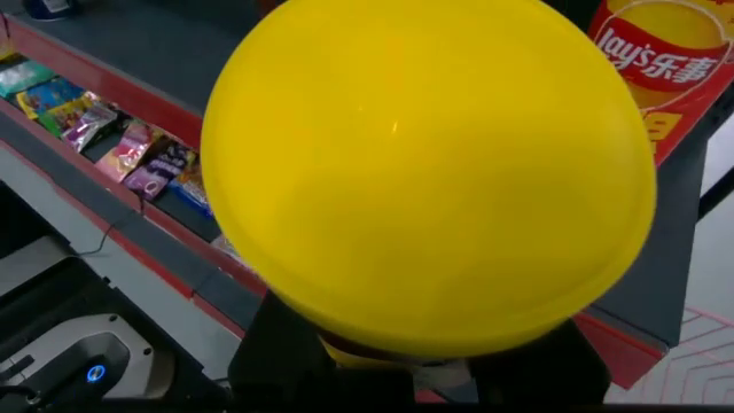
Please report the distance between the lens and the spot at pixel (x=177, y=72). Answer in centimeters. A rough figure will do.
44 cm.
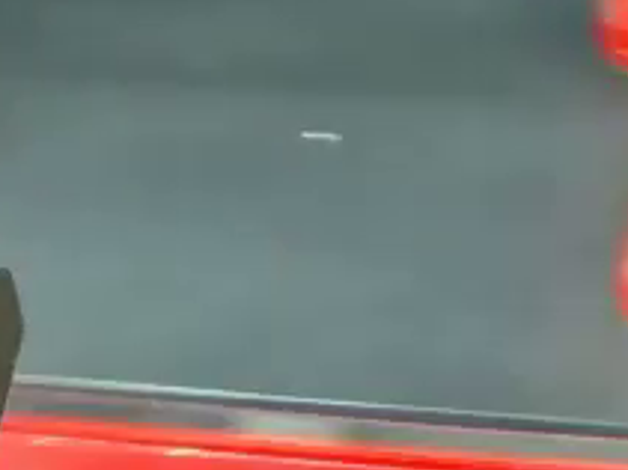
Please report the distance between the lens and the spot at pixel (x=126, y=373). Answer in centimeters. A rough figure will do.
25 cm.
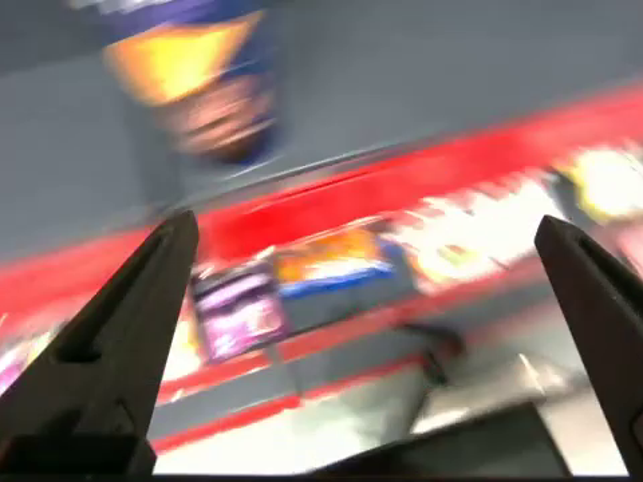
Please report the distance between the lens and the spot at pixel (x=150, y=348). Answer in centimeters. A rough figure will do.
10 cm.
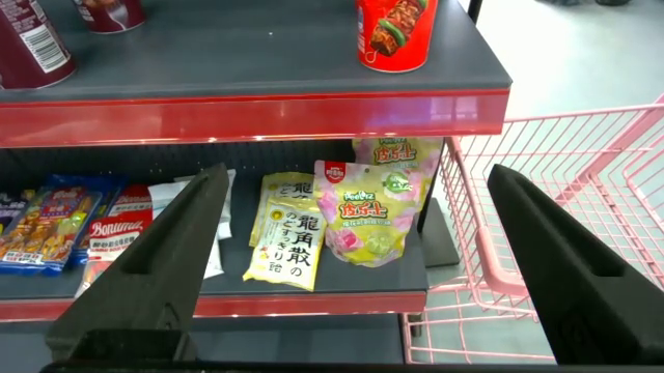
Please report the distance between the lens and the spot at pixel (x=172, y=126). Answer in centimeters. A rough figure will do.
31 cm.
